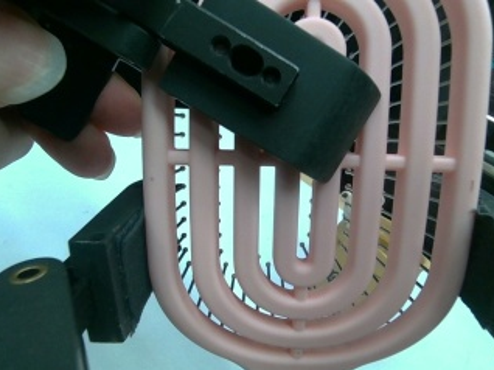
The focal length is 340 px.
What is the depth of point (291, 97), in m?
0.067
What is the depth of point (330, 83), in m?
0.067
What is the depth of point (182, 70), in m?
0.067
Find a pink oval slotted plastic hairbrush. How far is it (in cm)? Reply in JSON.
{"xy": [289, 327], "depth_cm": 8.4}
